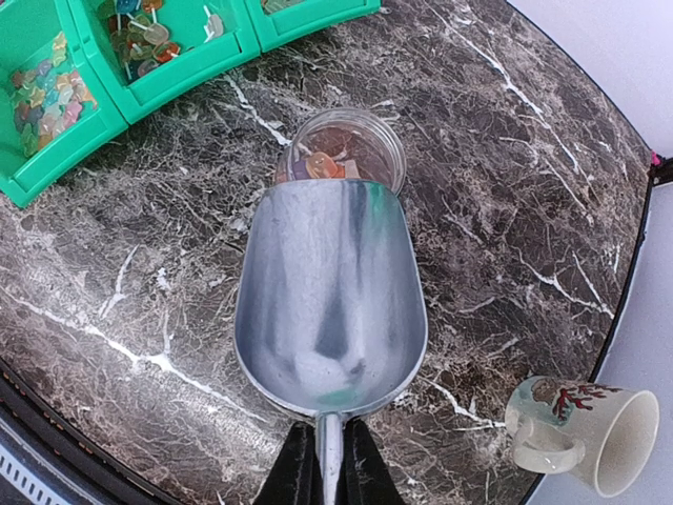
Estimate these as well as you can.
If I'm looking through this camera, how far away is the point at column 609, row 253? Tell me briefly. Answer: It's about 0.359 m away.
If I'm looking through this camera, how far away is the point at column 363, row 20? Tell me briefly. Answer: It's about 0.332 m away.
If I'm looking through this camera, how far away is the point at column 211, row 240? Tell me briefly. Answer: It's about 0.288 m away.
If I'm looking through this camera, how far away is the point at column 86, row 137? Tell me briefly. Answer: It's about 0.224 m away.
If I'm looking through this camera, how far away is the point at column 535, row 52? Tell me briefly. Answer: It's about 0.372 m away.
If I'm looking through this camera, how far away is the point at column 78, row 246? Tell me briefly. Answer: It's about 0.267 m away.
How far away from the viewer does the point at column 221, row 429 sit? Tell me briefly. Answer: The depth is 0.273 m.
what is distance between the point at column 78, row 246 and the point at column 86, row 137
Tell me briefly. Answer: Around 0.100 m, point to point.
